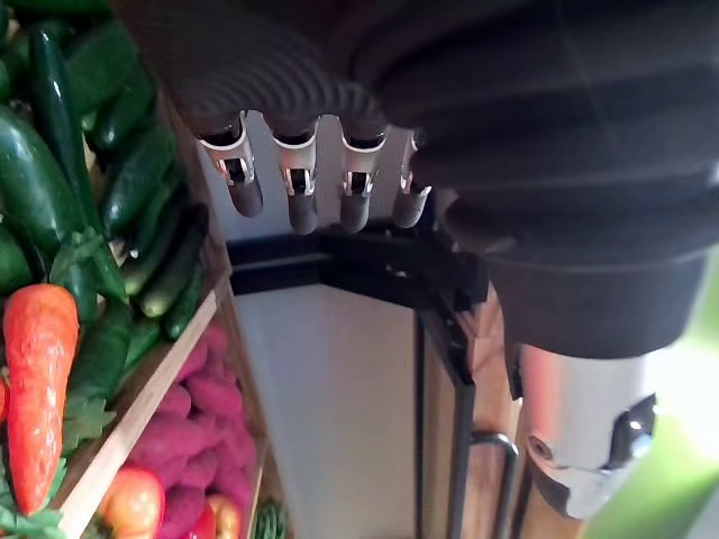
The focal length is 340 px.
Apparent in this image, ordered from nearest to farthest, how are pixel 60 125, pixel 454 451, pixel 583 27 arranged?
pixel 583 27 < pixel 60 125 < pixel 454 451

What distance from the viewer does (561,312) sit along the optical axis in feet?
0.203

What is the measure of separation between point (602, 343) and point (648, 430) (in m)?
0.027

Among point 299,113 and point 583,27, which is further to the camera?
point 299,113

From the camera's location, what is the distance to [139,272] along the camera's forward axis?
16.10 inches

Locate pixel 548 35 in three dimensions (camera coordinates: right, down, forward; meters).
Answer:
(0.022, -0.030, 0.041)

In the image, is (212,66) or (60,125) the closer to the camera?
(212,66)

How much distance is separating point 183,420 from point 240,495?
0.218m

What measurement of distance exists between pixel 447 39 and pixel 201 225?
55.1 centimetres

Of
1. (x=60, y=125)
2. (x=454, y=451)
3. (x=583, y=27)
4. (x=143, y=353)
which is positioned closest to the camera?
(x=583, y=27)

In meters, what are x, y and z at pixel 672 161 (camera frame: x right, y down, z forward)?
(0.040, -0.016, 0.045)

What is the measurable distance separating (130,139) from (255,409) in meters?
0.553

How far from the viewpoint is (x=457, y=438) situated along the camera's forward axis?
48.5cm

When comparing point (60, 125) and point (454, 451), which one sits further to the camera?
point (454, 451)

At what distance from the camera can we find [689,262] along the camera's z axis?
0.167 feet

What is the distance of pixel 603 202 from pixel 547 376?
0.128 feet

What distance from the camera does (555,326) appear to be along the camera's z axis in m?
0.064

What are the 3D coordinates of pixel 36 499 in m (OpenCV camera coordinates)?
(-0.206, 0.135, 0.207)

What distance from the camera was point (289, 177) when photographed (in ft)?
0.535

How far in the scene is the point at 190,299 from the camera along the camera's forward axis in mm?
456

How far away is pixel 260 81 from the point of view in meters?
0.069

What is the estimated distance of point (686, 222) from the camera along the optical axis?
4.9 centimetres

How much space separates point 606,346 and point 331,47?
0.070 metres
